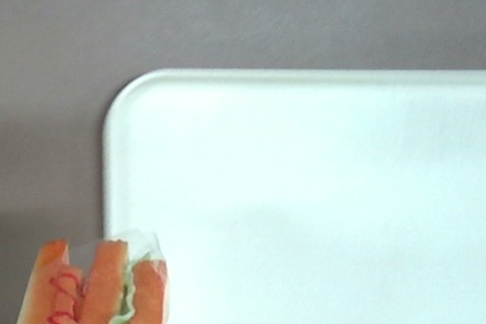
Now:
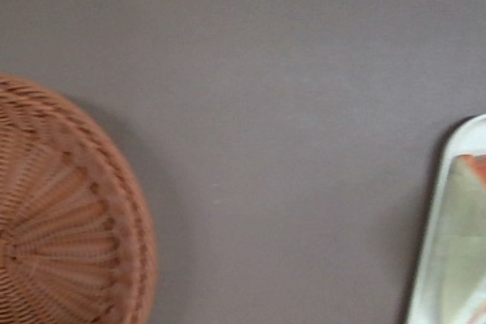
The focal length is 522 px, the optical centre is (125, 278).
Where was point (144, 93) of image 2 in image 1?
out of view
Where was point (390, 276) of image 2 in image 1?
hidden
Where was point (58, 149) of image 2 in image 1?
out of view
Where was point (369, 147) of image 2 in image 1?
[6, 140]
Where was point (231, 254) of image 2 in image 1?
out of view
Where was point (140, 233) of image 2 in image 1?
out of view
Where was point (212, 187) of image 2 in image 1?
out of view
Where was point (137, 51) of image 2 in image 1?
out of view
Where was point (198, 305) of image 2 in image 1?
out of view
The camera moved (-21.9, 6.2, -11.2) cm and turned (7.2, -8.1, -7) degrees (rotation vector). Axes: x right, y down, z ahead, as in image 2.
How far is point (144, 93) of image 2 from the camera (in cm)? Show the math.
Match in image 1: out of view, so can't triangulate
Depth: about 43.4 cm
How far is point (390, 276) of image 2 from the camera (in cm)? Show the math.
Match in image 1: hidden, so can't triangulate
Depth: about 44.9 cm
